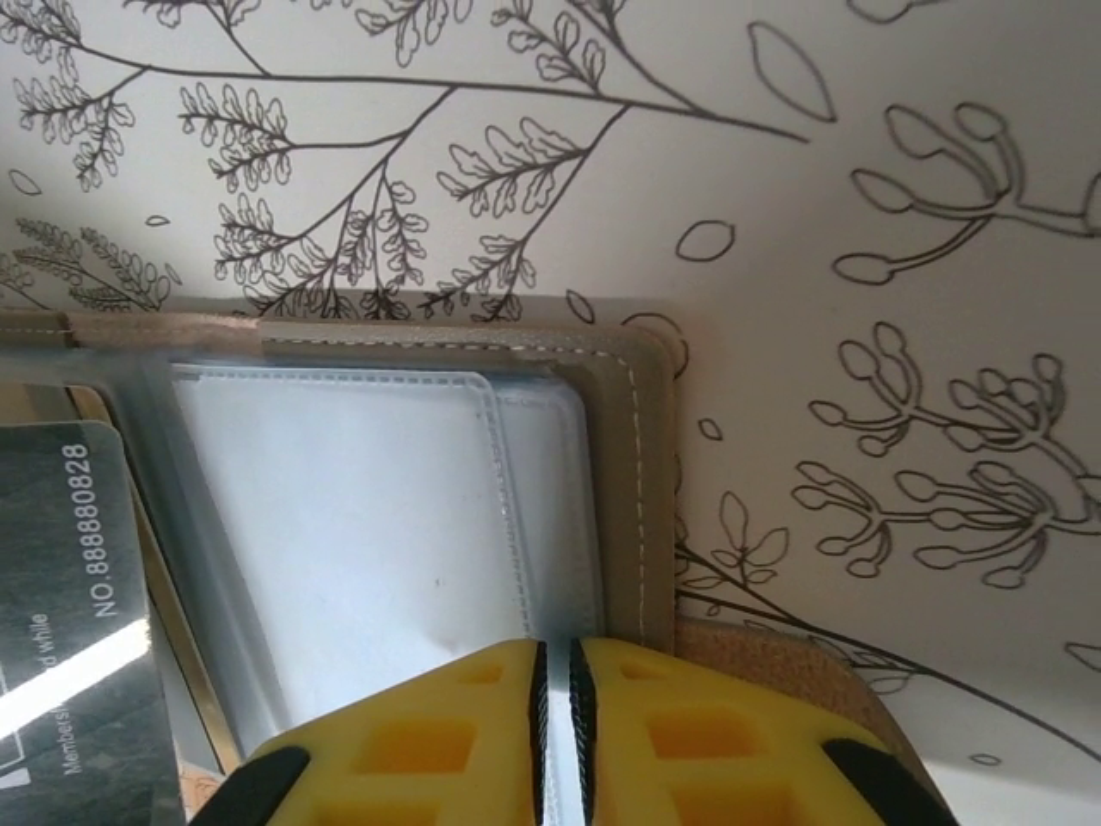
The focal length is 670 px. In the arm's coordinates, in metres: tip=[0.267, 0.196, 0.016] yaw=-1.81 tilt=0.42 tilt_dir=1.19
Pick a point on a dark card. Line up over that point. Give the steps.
Dark card: pixel (69, 585)
Going straight down, the gripper lands at: (565, 665)
Gap right in the image ≈ -0.068 m
Gap up in the image ≈ 0.010 m
Image right, in the arm's axes = (cos(yaw), sin(yaw)) = (cos(-1.81), sin(-1.81)) = (-0.237, -0.972)
Image up, in the arm's axes = (-sin(yaw), cos(yaw)) = (0.972, -0.237)
Move = gap right · image right + gap up · image up = -0.068 · (-0.237, -0.972) + 0.010 · (0.972, -0.237) = (0.026, 0.064) m
Target = tip + move = (0.267, 0.196) + (0.026, 0.064) = (0.293, 0.260) m
Distance to move = √(0.026² + 0.064²) = 0.069 m
Lined up before the move (within 0.02 m)? 0.069 ≥ 0.02, so no
